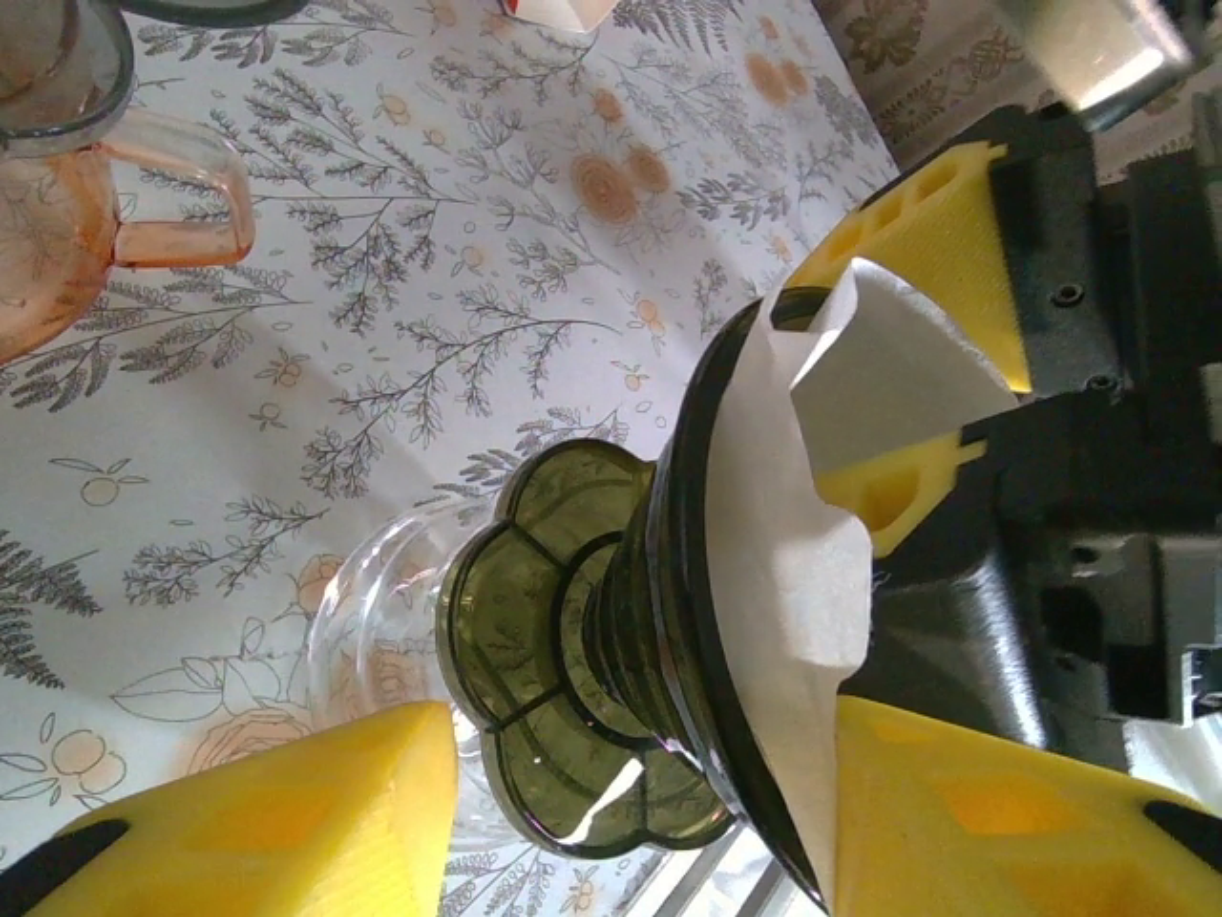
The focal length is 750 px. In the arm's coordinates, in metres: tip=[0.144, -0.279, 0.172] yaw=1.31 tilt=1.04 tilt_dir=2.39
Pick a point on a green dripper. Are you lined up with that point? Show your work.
Green dripper: at (573, 650)
Going straight down, the gripper lands at: (631, 732)
Gap right in the picture ≈ 0.031 m, after correcting for the viewing angle (in raw pixels, the point is left of the landing spot)
Gap up in the picture ≈ 0.021 m
Picture right, in the arm's axes = (cos(yaw), sin(yaw)) = (cos(1.31), sin(1.31)) = (0.258, 0.966)
Picture up, in the arm's axes = (-sin(yaw), cos(yaw)) = (-0.966, 0.258)
Move = gap right × picture right + gap up × picture up = 0.031 × (0.258, 0.966) + 0.021 × (-0.966, 0.258) = (-0.012, 0.035) m
New position = tip + move = (0.144, -0.279) + (-0.012, 0.035) = (0.132, -0.244) m
Length of the move = √((-0.012)² + 0.035²) = 0.037 m
Lined up (within 0.02 m)? 0.037 ≥ 0.02, so no
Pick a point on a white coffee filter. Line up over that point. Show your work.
White coffee filter: at (793, 516)
Going straight down, the gripper lands at: (631, 732)
Gap right in the picture ≈ 0.004 m
Gap up in the picture ≈ 0.023 m
Picture right, in the arm's axes = (cos(yaw), sin(yaw)) = (cos(1.31), sin(1.31)) = (0.258, 0.966)
Picture up, in the arm's axes = (-sin(yaw), cos(yaw)) = (-0.966, 0.258)
Move = gap right × picture right + gap up × picture up = 0.004 × (0.258, 0.966) + 0.023 × (-0.966, 0.258) = (-0.021, 0.010) m
New position = tip + move = (0.144, -0.279) + (-0.021, 0.010) = (0.123, -0.269) m
Length of the move = √((-0.021)² + 0.010²) = 0.023 m
Lined up before moving (within 0.02 m)? 0.023 ≥ 0.02, so no
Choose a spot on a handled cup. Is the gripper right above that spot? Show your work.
Handled cup: at (77, 211)
Going straight down, the gripper lands at: (631, 732)
Gap right in the picture ≈ -0.080 m
Gap up in the picture ≈ 0.128 m
Picture right, in the arm's axes = (cos(yaw), sin(yaw)) = (cos(1.31), sin(1.31)) = (0.258, 0.966)
Picture up, in the arm's axes = (-sin(yaw), cos(yaw)) = (-0.966, 0.258)
Move = gap right × picture right + gap up × picture up = -0.080 × (0.258, 0.966) + 0.128 × (-0.966, 0.258) = (-0.144, -0.044) m
New position = tip + move = (0.144, -0.279) + (-0.144, -0.044) = (0.000, -0.323) m
Length of the move = √((-0.144)² + (-0.044)²) = 0.151 m
Lined up (within 0.02 m)? 0.151 ≥ 0.02, so no
